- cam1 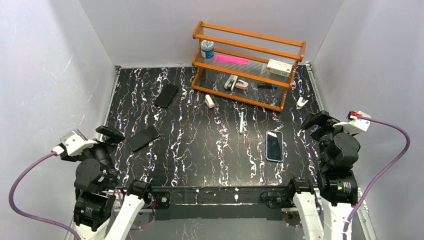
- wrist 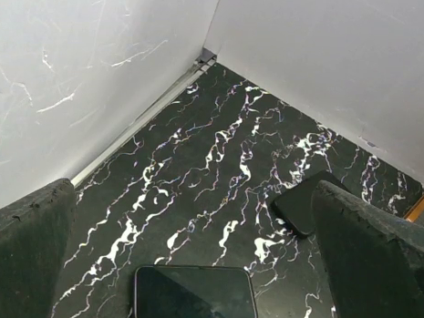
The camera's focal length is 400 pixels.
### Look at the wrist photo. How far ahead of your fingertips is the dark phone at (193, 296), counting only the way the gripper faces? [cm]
Approx. 7.6 centimeters.

